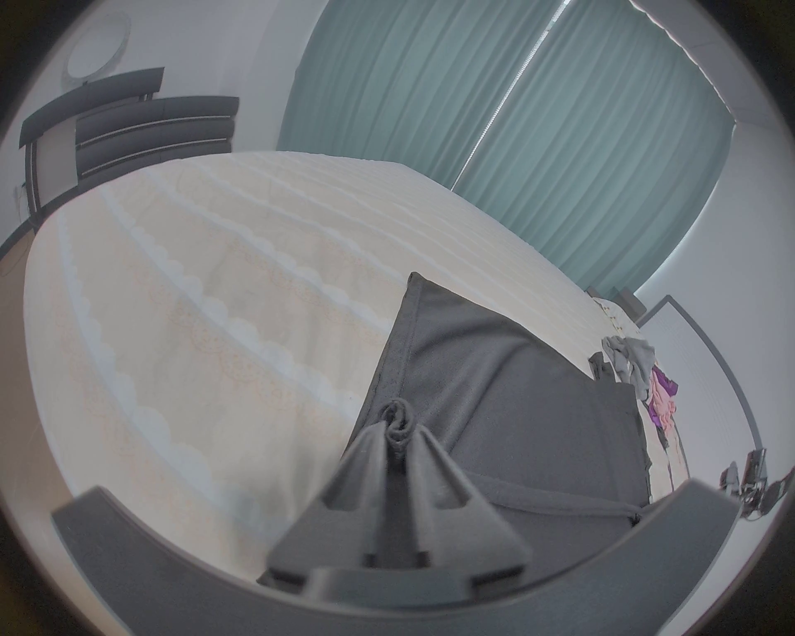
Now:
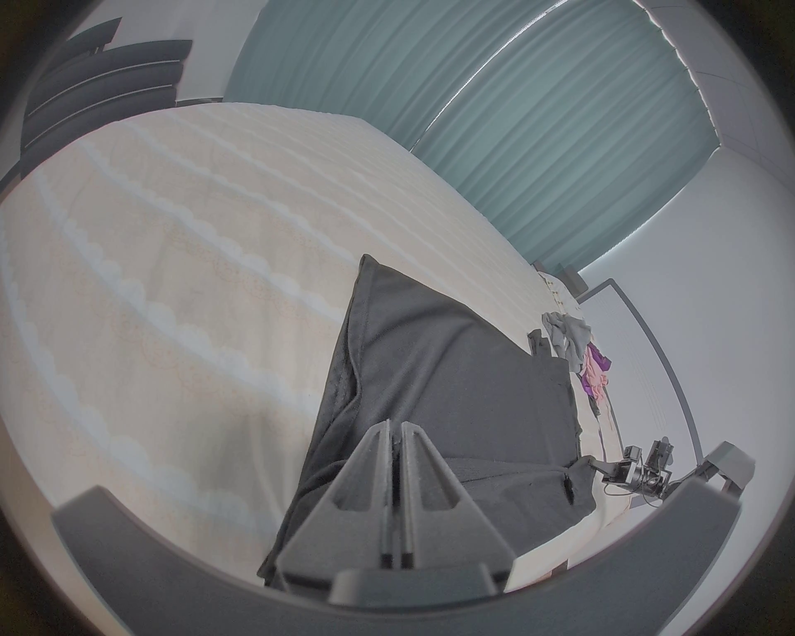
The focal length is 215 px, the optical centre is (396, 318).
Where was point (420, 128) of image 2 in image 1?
[458, 166]
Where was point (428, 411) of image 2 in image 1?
[483, 431]
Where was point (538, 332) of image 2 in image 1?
[599, 355]
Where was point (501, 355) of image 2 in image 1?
[561, 377]
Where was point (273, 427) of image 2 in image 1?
[307, 425]
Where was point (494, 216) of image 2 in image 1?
[542, 245]
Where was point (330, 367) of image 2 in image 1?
[375, 373]
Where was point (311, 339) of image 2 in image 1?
[357, 344]
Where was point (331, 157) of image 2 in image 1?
[377, 194]
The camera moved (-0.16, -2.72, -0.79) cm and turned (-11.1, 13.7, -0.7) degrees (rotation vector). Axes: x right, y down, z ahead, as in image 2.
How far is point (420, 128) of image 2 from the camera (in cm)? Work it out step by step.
Same point in image 1: (458, 166)
Lens distortion: too large to triangulate
Depth ≈ 112.5 cm
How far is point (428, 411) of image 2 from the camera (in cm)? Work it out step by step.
Same point in image 1: (483, 431)
Lens distortion: too large to triangulate
Depth ≈ 17.6 cm
